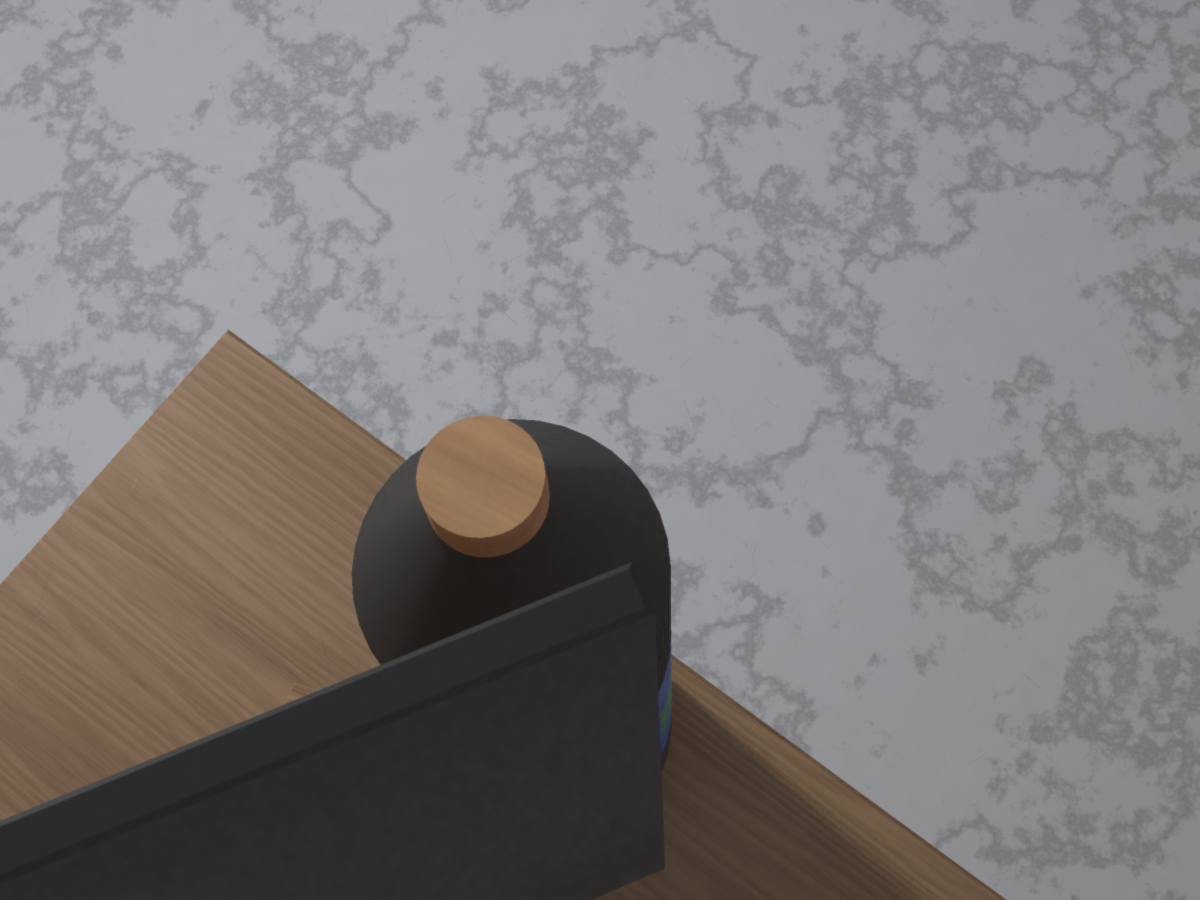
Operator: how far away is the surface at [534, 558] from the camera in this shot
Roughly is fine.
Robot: Around 0.4 meters.
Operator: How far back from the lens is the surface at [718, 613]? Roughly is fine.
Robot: Around 1.6 meters.
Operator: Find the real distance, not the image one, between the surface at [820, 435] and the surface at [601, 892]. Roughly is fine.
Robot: Around 1.2 meters.
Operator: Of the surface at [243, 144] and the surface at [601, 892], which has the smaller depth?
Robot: The surface at [601, 892].
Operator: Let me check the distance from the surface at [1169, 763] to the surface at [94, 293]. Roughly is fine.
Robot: Around 1.1 meters.
